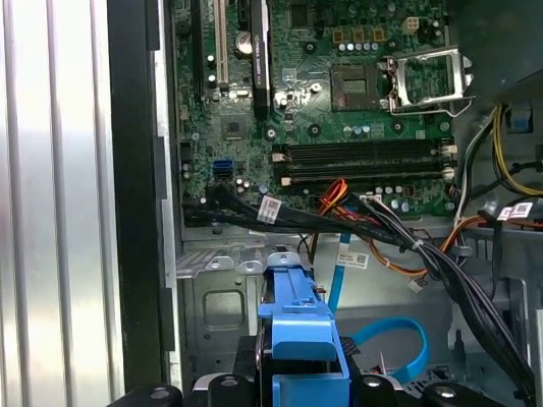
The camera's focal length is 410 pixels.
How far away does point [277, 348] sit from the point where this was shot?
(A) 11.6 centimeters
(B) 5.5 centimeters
(A)
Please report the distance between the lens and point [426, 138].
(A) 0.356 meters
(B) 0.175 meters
(A)
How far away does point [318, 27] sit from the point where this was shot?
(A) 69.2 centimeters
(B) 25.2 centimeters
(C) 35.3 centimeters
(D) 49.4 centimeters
(C)
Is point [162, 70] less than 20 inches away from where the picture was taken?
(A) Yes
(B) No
(A)
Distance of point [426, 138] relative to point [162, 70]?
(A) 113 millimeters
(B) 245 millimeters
(B)
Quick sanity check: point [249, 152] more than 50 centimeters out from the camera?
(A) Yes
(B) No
(B)
